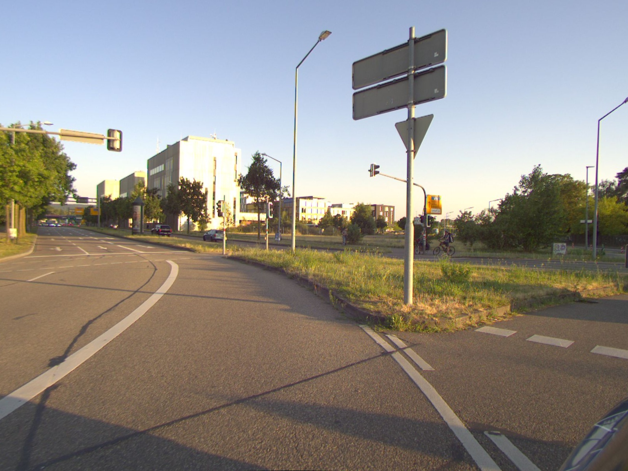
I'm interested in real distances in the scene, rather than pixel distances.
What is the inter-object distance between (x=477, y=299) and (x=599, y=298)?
425 cm

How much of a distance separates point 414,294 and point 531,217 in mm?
33475

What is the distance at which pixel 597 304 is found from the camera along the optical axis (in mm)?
8764

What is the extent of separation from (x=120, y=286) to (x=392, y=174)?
21919 mm

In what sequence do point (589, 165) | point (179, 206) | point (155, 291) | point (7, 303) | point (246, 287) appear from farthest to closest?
point (179, 206), point (589, 165), point (246, 287), point (155, 291), point (7, 303)

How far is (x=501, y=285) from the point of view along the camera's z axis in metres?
9.29

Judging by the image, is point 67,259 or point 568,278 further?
point 67,259

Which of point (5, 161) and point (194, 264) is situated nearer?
point (194, 264)

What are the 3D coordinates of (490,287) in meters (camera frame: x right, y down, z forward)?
(4.02, 1.15, 9.16)

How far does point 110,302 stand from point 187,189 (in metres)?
68.8

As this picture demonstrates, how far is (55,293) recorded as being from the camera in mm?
9186

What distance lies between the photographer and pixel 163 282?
36.6 feet

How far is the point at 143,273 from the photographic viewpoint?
1328 cm

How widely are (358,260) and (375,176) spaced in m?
11.9

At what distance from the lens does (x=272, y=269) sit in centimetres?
1433

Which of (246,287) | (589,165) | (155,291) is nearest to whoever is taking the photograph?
(155,291)

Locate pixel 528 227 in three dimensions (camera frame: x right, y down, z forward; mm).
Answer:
(19082, -702, 35853)

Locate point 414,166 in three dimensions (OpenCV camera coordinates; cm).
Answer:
(183, -122, 725)

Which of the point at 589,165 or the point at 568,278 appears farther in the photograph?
the point at 589,165

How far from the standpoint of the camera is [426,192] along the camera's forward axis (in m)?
31.5

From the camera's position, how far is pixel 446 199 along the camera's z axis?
32.4 meters

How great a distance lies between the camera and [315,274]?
11.3m

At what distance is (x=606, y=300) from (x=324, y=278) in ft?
21.5
